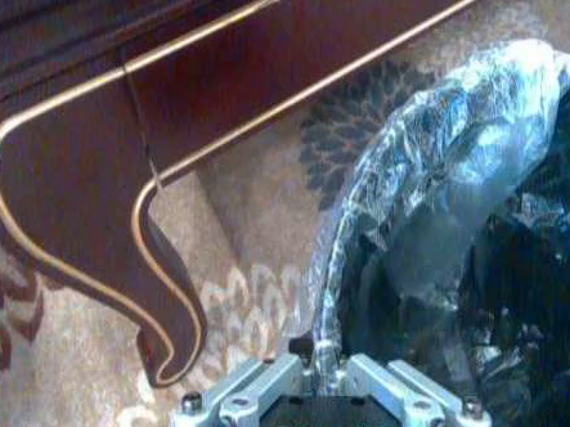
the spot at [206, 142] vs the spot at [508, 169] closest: The spot at [508, 169]
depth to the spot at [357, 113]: 85.1 centimetres
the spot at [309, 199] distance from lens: 76.2 centimetres
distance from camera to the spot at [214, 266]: 70.6 centimetres
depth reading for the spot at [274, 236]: 72.9 centimetres
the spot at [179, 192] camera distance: 76.9 centimetres
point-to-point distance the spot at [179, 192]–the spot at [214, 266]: 13.7 centimetres
